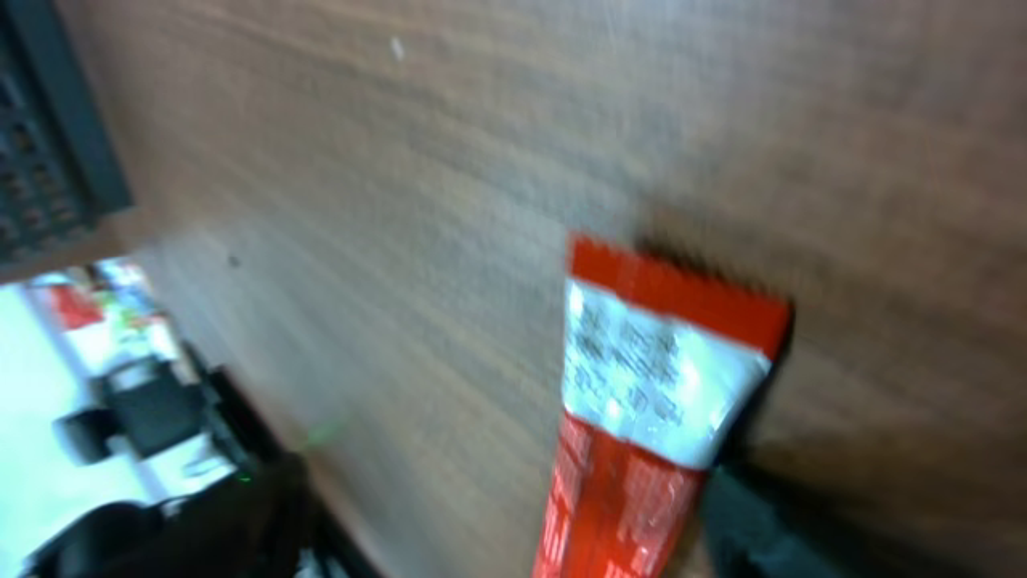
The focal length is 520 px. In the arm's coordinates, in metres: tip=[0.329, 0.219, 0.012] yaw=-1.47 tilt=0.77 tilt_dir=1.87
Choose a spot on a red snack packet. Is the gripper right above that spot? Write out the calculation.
Red snack packet: pixel (676, 336)
Going straight down, the gripper lands at: (561, 432)
Error right in the picture ≈ 0.017 m
Error up in the picture ≈ 0.031 m
Picture right, in the arm's axes = (cos(yaw), sin(yaw)) = (cos(-1.47), sin(-1.47)) = (0.101, -0.995)
Picture up, in the arm's axes = (-sin(yaw), cos(yaw)) = (0.995, 0.101)
Move = error right × picture right + error up × picture up = 0.017 × (0.101, -0.995) + 0.031 × (0.995, 0.101) = (0.033, -0.014) m
Goal = tip + move = (0.329, 0.219) + (0.033, -0.014) = (0.362, 0.205) m
Distance to move = √(0.033² + (-0.014)²) = 0.036 m
Lined up (within 0.02 m)? 0.036 ≥ 0.02, so no
